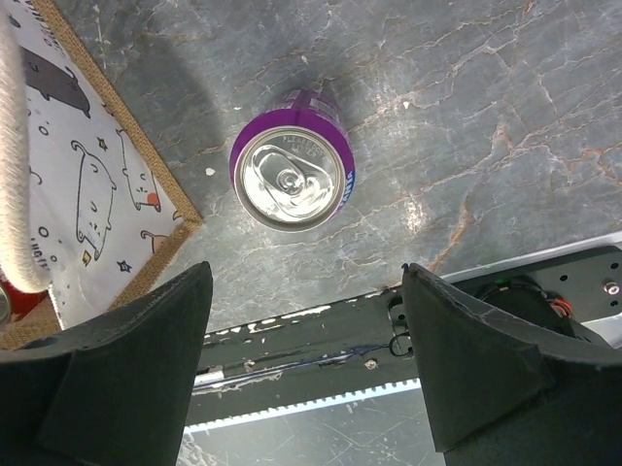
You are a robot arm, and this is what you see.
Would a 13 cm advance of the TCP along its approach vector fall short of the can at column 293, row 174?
no

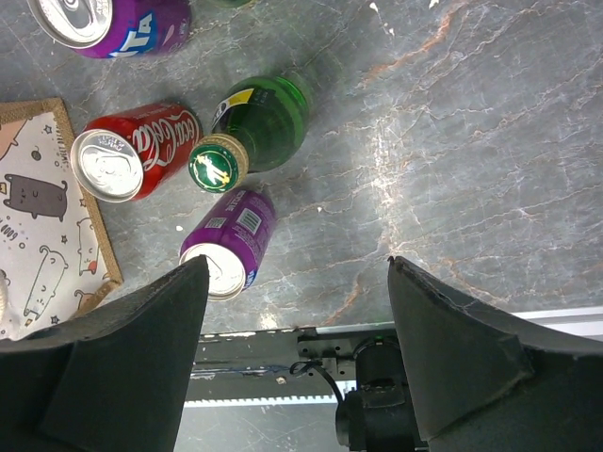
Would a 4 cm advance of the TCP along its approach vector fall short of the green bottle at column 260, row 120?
yes

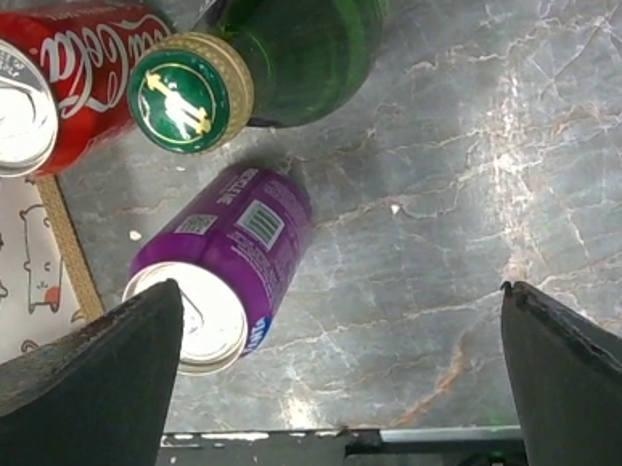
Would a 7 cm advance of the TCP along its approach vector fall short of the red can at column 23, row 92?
yes

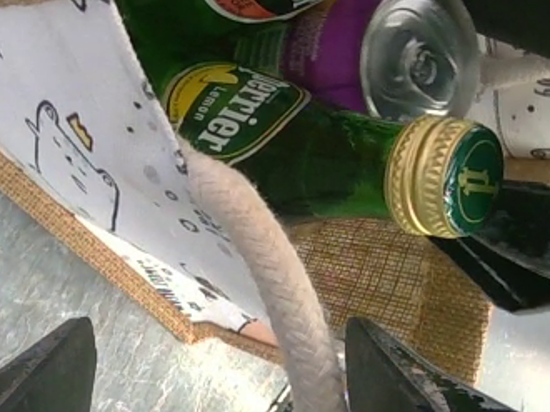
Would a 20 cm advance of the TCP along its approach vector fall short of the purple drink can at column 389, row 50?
no

